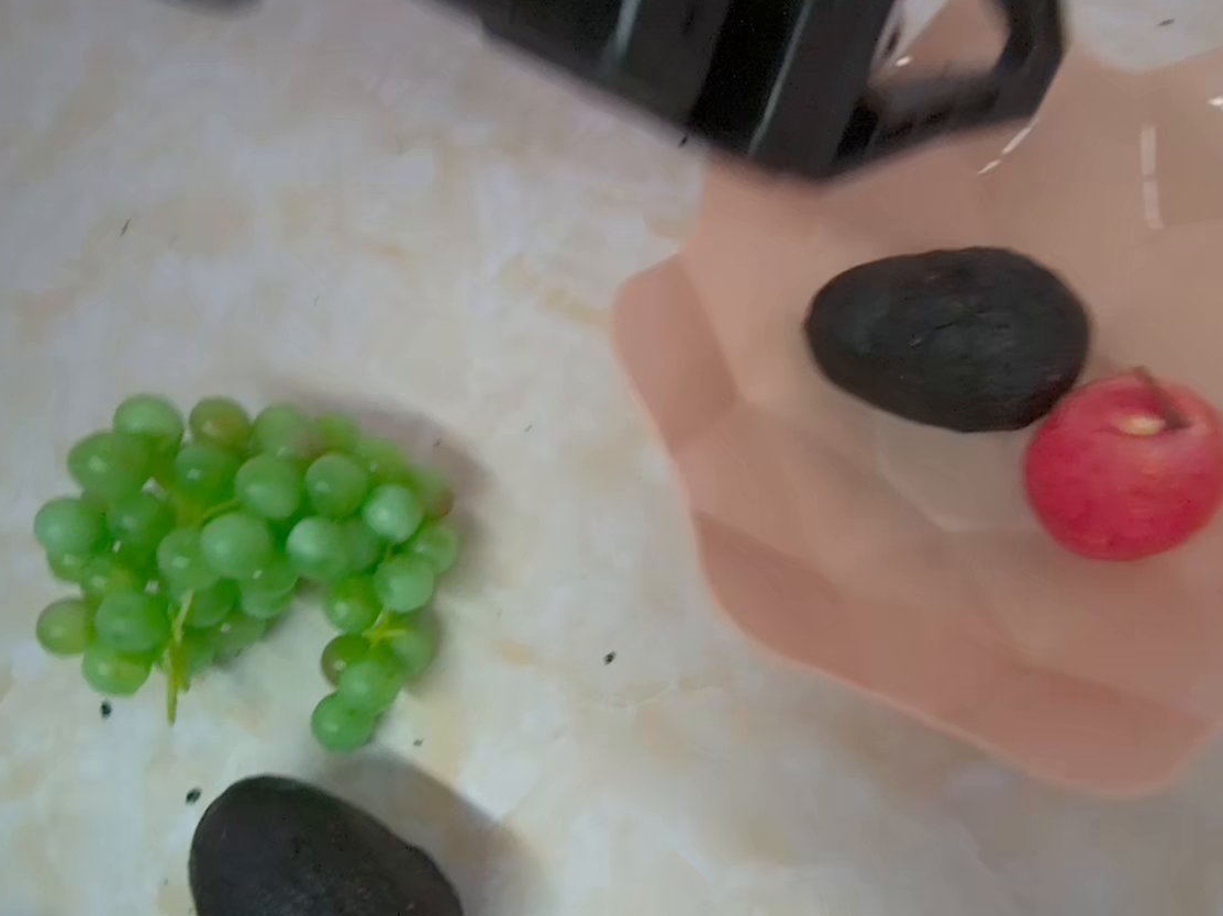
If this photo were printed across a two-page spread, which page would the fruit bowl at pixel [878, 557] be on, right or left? right
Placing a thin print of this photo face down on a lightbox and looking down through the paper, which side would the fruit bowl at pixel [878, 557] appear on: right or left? left
